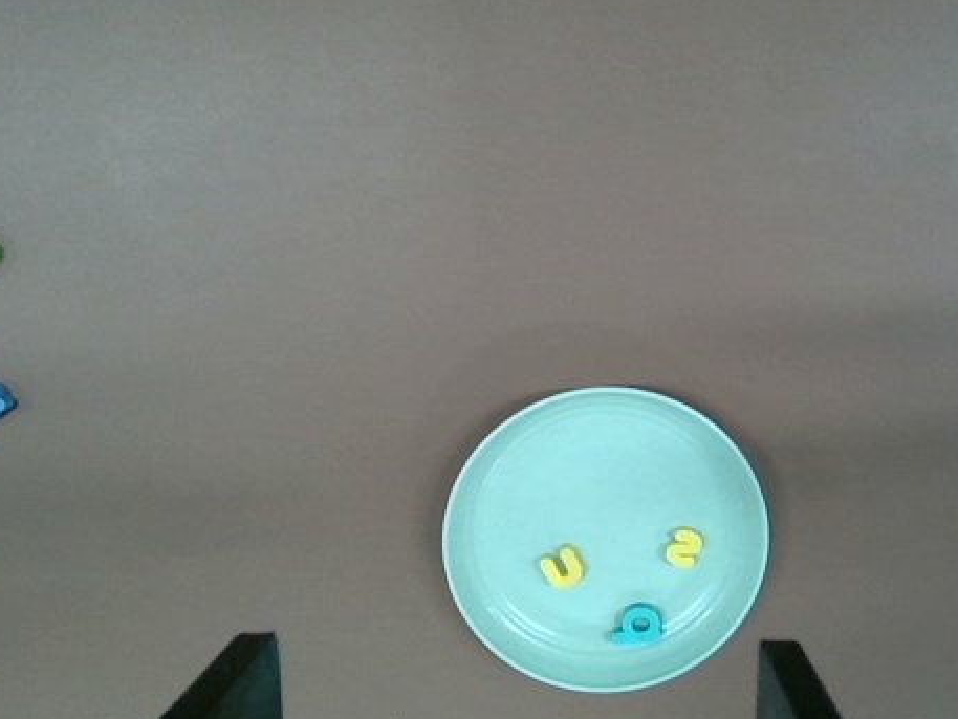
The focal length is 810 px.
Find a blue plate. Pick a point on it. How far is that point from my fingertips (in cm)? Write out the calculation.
Where the fingertips would meet: pixel (526, 657), depth: about 16.4 cm
Blue plate: pixel (608, 527), depth: about 50.9 cm
Forward = object depth - fingertip depth = 50.9 - 16.4 = 34.5 cm
Right of the fingertips: about 2.9 cm
Down from the fingertips: about 4.4 cm
Distance = sqrt(forward^2 + right^2 + down^2) = sqrt(34.5^2 + 2.9^2 + 4.4^2) = 34.9 cm
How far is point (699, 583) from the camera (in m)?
0.51
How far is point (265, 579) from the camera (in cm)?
51.6
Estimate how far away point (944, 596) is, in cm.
52.5
